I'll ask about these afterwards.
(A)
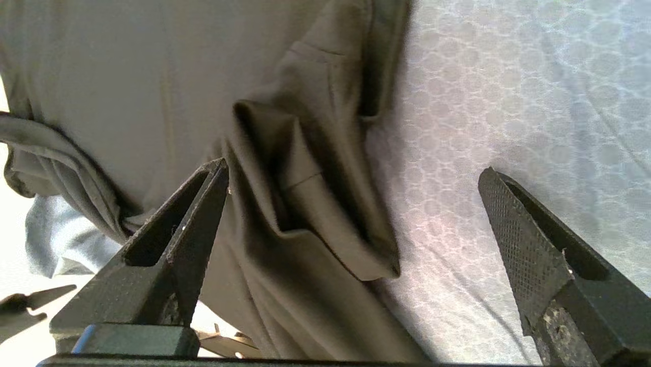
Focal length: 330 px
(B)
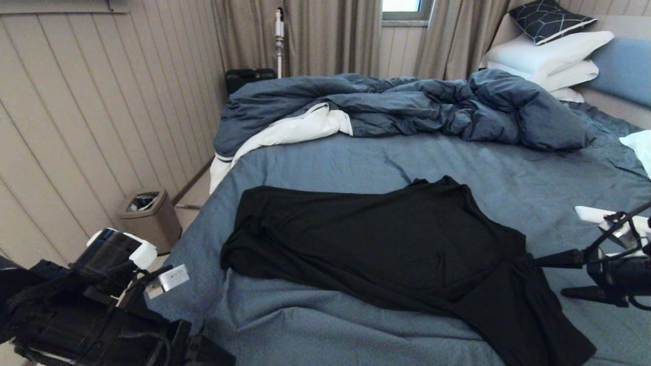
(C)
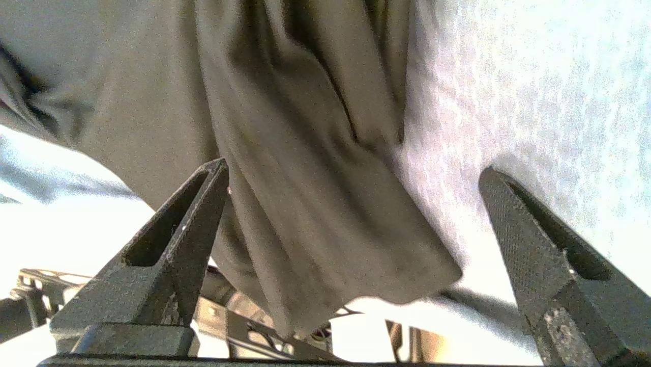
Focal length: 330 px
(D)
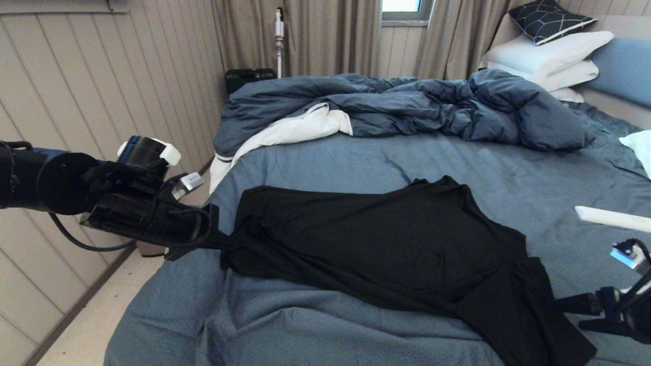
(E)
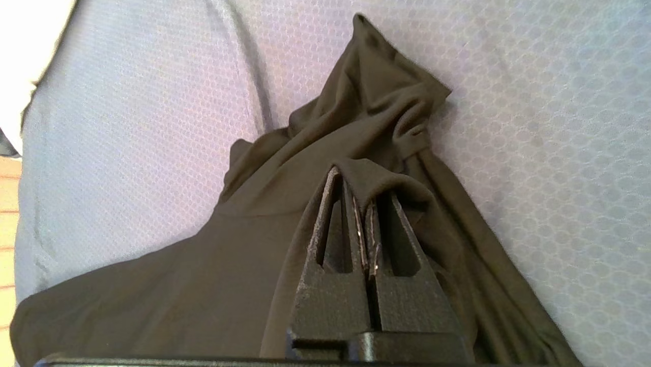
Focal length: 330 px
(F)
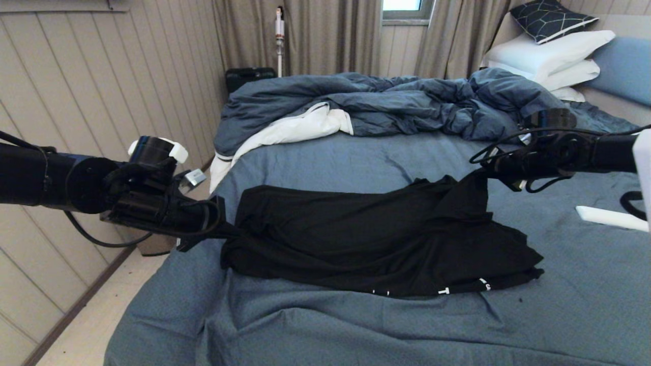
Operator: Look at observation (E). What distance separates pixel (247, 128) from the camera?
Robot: It's about 32.5 cm away.
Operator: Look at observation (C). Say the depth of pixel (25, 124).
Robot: Roughly 24.5 cm.
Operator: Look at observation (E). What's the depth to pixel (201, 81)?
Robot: The camera is 36.6 cm from pixel (201, 81).
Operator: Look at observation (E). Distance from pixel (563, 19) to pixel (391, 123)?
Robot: Just about 10.8 cm.
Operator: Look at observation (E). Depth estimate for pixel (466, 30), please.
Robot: Close to 20.2 cm.
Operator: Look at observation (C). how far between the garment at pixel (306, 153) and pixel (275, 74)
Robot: Somewhere around 3.1 cm.
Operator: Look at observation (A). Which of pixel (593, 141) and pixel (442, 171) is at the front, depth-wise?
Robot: Pixel (593, 141), it seems.
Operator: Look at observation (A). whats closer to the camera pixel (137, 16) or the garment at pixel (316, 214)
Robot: The garment at pixel (316, 214), it seems.
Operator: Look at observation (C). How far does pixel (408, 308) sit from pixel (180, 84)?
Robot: Estimated: 15.2 cm.
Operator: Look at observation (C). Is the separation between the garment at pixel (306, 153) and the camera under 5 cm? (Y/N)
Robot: N
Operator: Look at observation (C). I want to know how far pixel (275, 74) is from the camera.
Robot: Around 11.9 cm.
